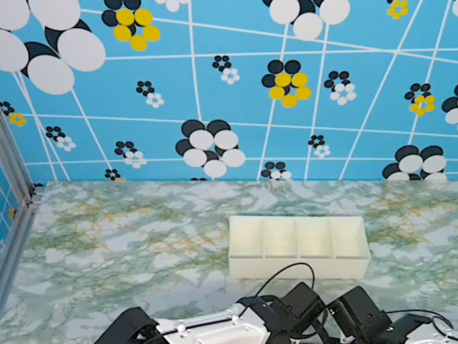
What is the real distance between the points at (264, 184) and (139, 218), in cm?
31.5
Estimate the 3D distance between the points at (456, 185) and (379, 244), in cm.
29.2
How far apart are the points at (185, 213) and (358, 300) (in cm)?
55.2
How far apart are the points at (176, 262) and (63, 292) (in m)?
0.242
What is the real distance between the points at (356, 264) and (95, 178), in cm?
66.5
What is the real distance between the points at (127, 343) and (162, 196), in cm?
72.8
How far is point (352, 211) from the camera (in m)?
1.192
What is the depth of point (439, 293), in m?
1.048
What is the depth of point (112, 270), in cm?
108.6
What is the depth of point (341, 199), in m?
1.216
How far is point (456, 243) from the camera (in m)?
1.133
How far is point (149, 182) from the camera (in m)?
1.235
